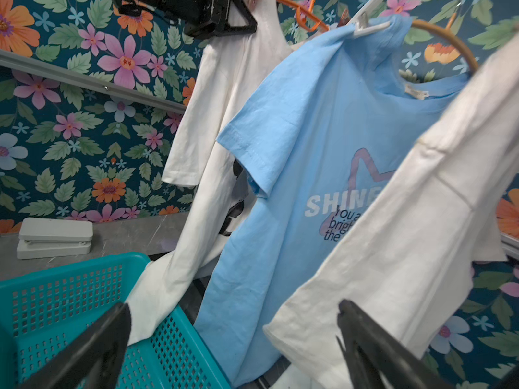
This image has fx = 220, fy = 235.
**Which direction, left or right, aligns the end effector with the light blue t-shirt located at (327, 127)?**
Right.

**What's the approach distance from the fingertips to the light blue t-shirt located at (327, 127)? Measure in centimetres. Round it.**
Approximately 23 centimetres.

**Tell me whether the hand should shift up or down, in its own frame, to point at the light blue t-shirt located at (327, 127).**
Up.

